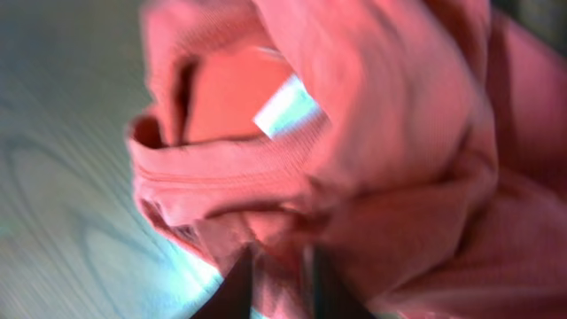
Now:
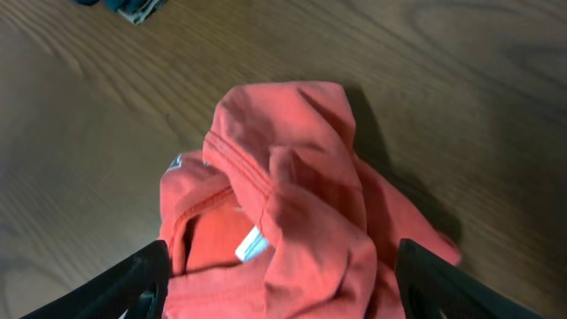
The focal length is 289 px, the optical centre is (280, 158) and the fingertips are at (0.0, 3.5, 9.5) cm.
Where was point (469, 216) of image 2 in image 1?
out of view
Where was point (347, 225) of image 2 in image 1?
[464, 63]
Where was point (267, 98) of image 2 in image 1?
out of view
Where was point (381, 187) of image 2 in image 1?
[506, 34]
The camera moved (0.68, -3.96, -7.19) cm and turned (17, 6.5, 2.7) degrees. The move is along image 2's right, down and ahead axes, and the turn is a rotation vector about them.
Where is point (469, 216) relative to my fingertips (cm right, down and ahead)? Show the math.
Same point in image 1: out of view, so can't triangulate
Depth ≈ 24.1 cm
Right of the camera ≈ 15.9 cm
Down from the camera ≈ 4.9 cm
Offset = (right, down, depth) − fingertips = (15.9, 4.9, 24.1) − (0.0, 3.5, 9.5) = (15.9, 1.4, 14.6) cm
If I closed now, would that point be between the fingertips? no
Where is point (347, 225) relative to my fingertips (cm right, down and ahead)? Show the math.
Same point in image 1: (464, 63)
Lens distortion: small
Without the rotation = (464, 63) rotated by (-17, -6.5, -2.7) degrees = (411, 148)
Shift in y = 148 − 225 = -77 px
Pixels from centre = 148 − 158 = -10 px
Depth = (focal length × move down − pixels from centre × move ahead) / shift = (289 × (-3.96) − (-10) × (-7.19)) / (-77) = (-1144.44 − 71.9) / (-77) = -1216.34 / (-77) = 15.8 cm
Right of the camera = (x − centre x) × depth / focal length = (347 − 280) × 15.8 / 289 = 3.7 cm
Down from the camera = (y − centre y) × depth / focal length = (225 − 158) × 15.8 / 289 = 3.7 cm
Offset = (right, down, depth) − fingertips = (3.7, 3.7, 15.8) − (0.0, 3.5, 9.5) = (3.7, 0.2, 6.3) cm
If I closed now, would that point be between the fingertips? no
